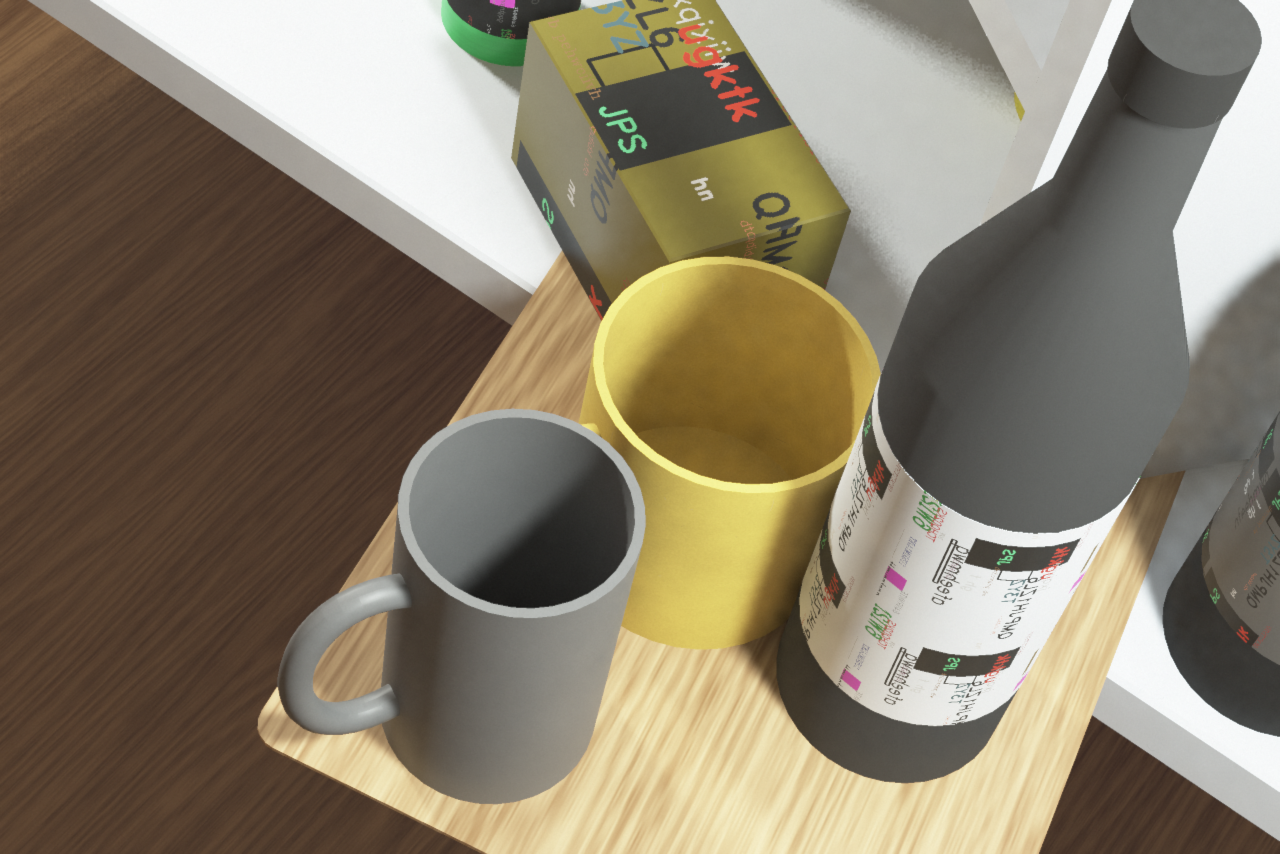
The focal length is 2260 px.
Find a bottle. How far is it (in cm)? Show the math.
Position in the image: (1012, 420)
Edge pixels: (898, 330), (1164, 432)
Apparent span = √((1164 − 898)² + (432 − 330)²) = 285 px
Actual span ≈ 7.3 cm
Depth = focal length × actual span / apparent span = 2260 × 7.3 / 285 = 57.9 cm
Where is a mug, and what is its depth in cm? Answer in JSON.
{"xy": [469, 657], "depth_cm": 62.9}
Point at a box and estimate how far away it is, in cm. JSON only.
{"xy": [665, 148], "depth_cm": 76.8}
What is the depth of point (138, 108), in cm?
183.6
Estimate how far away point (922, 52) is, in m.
0.89
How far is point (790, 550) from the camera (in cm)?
70.3
